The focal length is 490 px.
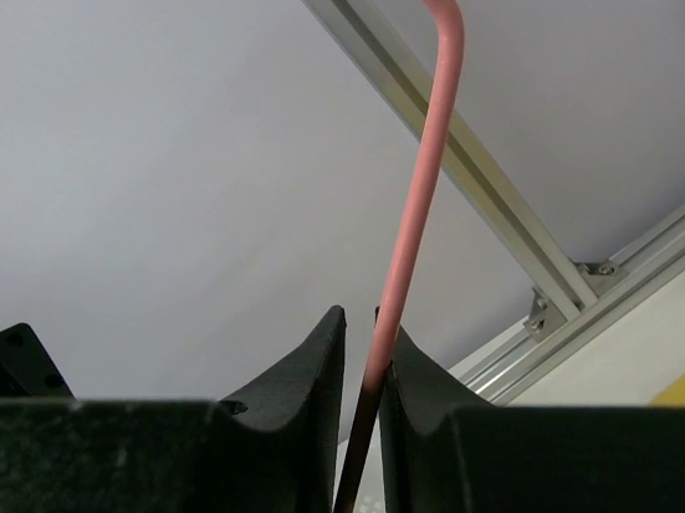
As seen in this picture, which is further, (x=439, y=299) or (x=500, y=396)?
(x=439, y=299)

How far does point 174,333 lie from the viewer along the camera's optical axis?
61.5cm

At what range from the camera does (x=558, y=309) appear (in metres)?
0.511

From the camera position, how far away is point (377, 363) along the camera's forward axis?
10.1 cm

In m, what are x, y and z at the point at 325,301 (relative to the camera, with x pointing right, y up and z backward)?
(-0.021, -0.055, -0.605)

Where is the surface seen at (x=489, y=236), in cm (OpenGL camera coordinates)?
(17.6, 2.4, -57.3)

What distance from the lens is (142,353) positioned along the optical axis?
62.6cm

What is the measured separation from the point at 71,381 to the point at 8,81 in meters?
0.371

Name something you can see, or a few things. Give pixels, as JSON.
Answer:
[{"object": "pink hanger", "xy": [429, 154]}]

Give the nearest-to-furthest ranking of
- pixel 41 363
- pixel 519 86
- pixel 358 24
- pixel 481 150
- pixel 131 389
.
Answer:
1. pixel 41 363
2. pixel 358 24
3. pixel 481 150
4. pixel 519 86
5. pixel 131 389

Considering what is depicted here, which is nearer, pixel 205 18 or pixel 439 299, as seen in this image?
pixel 205 18

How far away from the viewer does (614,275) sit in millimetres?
502

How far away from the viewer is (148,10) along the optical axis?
1.493 ft

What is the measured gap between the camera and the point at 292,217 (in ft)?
1.815

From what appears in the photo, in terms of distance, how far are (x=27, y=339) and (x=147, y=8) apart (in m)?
0.331

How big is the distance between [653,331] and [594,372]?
0.232ft

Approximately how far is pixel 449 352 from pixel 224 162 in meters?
0.376

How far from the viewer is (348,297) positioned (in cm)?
60.4
